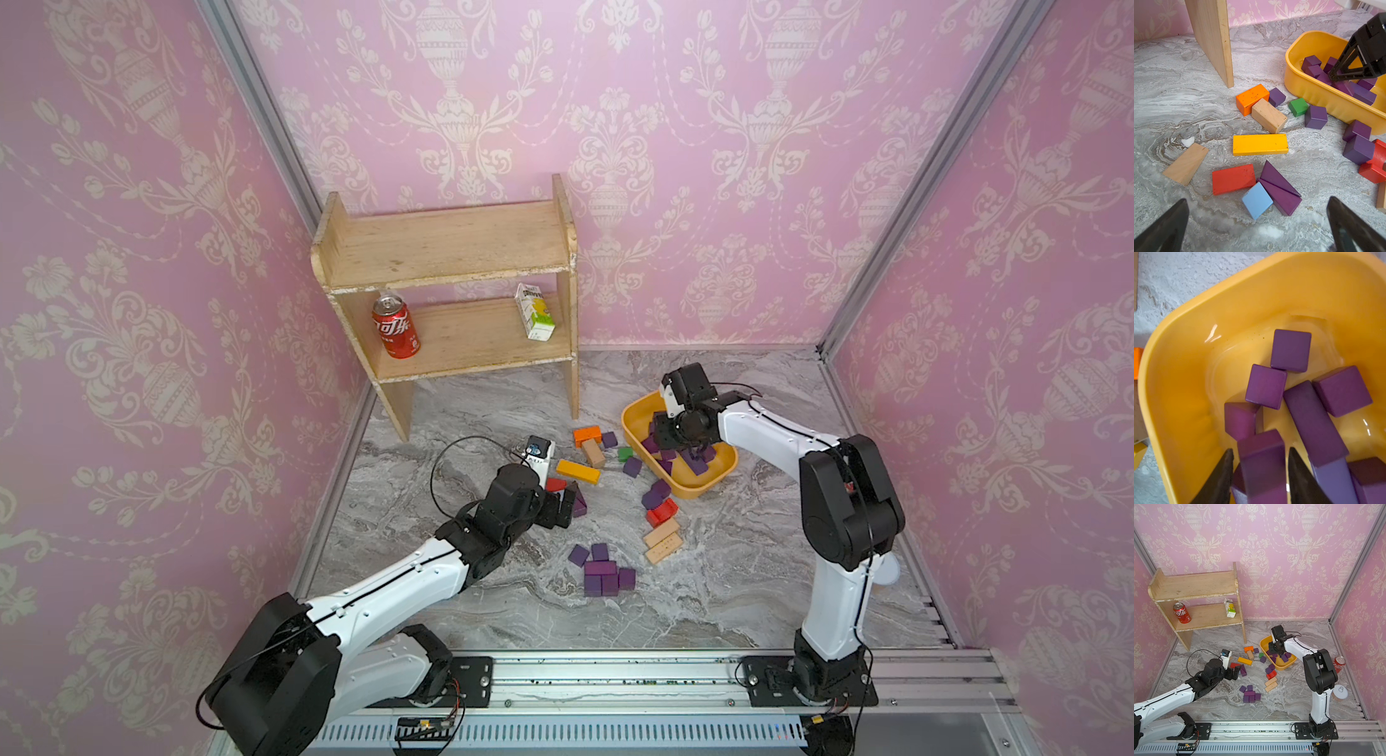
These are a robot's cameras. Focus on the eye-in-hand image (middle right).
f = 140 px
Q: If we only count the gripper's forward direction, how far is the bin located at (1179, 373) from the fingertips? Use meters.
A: Approximately 0.042 meters.
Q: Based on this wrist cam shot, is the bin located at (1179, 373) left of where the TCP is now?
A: yep
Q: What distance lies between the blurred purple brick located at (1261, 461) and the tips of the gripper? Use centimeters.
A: 1.0 centimeters.
